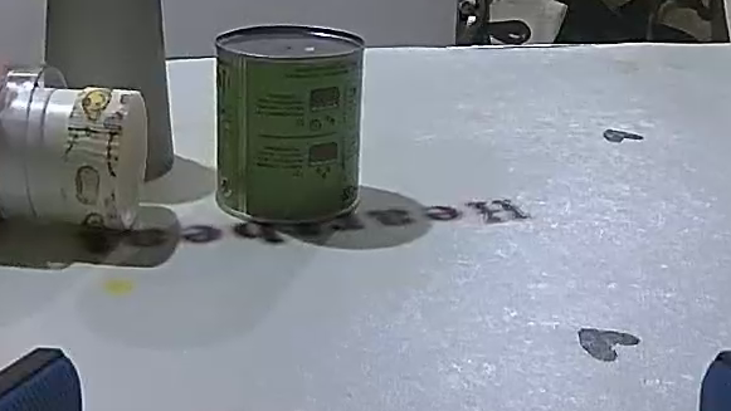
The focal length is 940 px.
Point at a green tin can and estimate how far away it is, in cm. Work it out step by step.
Location: (291, 87)
Opposite edges: (217, 124), (359, 124)
Apparent size = 359 - 217 = 142 px
Real size ≈ 6.9 cm
Distance = focal length × real size / apparent size = 940 × 6.9 / 142 = 45.7 cm
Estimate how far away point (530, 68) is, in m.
0.773
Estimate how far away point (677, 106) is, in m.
0.693
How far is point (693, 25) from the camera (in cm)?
156.6
